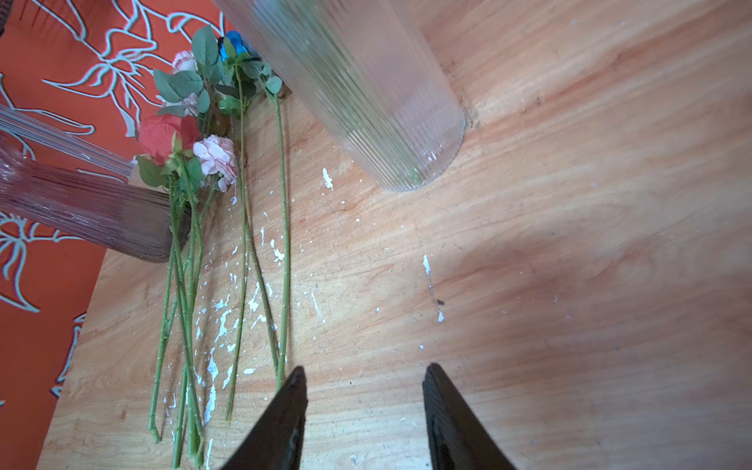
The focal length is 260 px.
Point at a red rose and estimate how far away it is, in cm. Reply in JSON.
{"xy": [158, 128], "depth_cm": 34.0}
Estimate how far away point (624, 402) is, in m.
0.114
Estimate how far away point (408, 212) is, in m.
0.205
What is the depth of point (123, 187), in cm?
37.2
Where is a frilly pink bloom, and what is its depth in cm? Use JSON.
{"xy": [215, 149], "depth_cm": 35.1}
